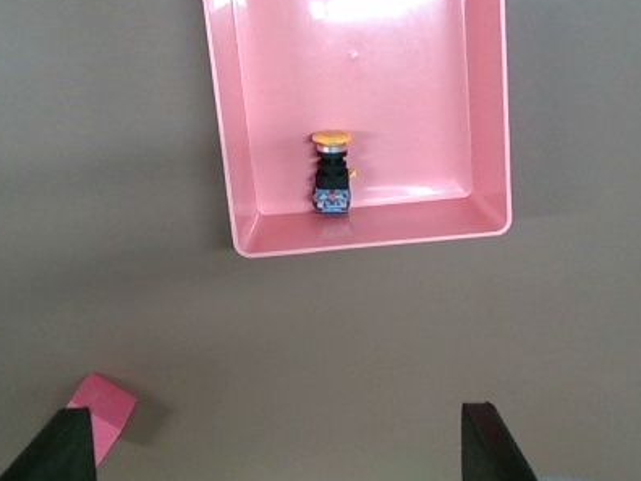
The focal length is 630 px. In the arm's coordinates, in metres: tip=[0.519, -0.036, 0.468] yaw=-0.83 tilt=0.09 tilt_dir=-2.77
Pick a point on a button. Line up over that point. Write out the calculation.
Button: at (332, 169)
Where the gripper would land: (319, 152)
Offset right in the image ≈ 0.013 m
Offset up in the image ≈ -0.016 m
Image right, in the arm's axes = (cos(yaw), sin(yaw)) = (cos(-0.83), sin(-0.83)) = (0.675, -0.738)
Image up, in the arm's axes = (-sin(yaw), cos(yaw)) = (0.738, 0.675)
Move = offset right × image right + offset up × image up = 0.013 × (0.675, -0.738) + (-0.016) × (0.738, 0.675) = (-0.003, -0.020) m
New position = tip + move = (0.519, -0.036) + (-0.003, -0.020) = (0.516, -0.056) m
Length of the move = √((-0.003)² + (-0.020)²) = 0.02022 m
Lined up before moving (within 0.02 m)? 0.02022 ≥ 0.02, so no
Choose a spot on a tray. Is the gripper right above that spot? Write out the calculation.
Tray: at (217, 54)
Where the gripper would land: (319, 152)
Offset right in the image ≈ -0.083 m
Offset up in the image ≈ 0.094 m
Image right, in the arm's axes = (cos(yaw), sin(yaw)) = (cos(-0.83), sin(-0.83)) = (0.675, -0.738)
Image up, in the arm's axes = (-sin(yaw), cos(yaw)) = (0.738, 0.675)
Move = offset right × image right + offset up × image up = -0.083 × (0.675, -0.738) + 0.094 × (0.738, 0.675) = (0.013, 0.125) m
New position = tip + move = (0.519, -0.036) + (0.013, 0.125) = (0.532, 0.089) m
Length of the move = √(0.013² + 0.125²) = 0.126 m
Lined up (within 0.02 m)? 0.126 ≥ 0.02, so no
